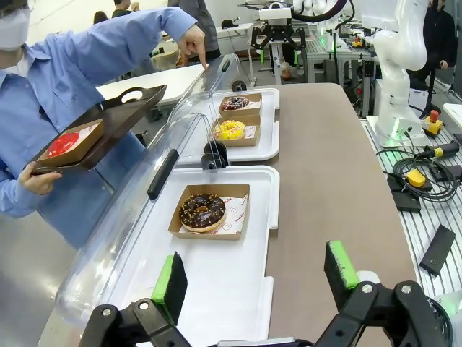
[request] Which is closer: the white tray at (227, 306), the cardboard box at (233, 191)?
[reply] Pretty sure it's the white tray.
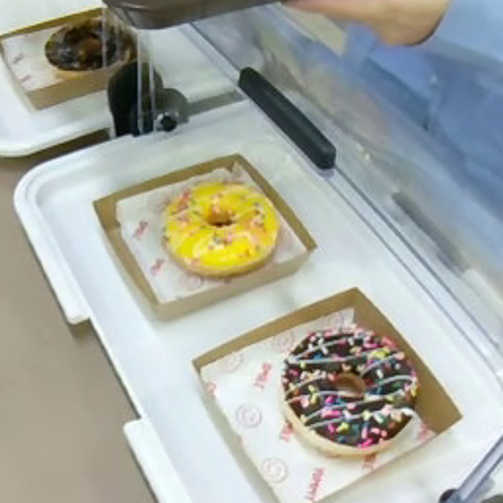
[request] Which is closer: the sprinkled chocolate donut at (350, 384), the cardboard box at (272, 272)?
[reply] Pretty sure it's the sprinkled chocolate donut.
